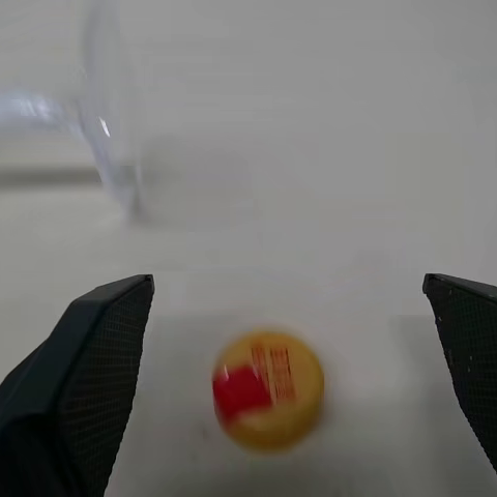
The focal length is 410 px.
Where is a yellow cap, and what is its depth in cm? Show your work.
Position in the image: (266, 388)
Edge pixels: (268, 327), (268, 449)
Size in the image = 449 − 327 = 122 px
Physical size ≈ 3.1 cm
Distance = focal length × physical size ÷ size in the image = 410 × 3.1 ÷ 122 = 10.4 cm
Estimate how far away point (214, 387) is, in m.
0.105
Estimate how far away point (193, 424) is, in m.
0.101
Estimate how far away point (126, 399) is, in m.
0.081
